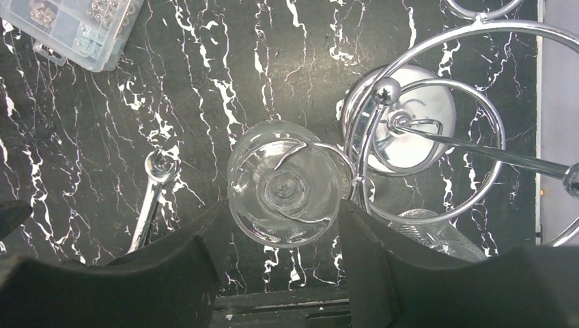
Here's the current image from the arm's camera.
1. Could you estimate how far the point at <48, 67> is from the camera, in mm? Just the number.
409
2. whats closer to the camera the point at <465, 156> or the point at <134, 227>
point at <465, 156>
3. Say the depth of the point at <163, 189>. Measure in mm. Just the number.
438
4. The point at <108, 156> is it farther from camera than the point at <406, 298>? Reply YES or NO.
YES
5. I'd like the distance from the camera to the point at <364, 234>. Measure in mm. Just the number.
95
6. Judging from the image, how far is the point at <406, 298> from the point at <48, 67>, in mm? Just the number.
529
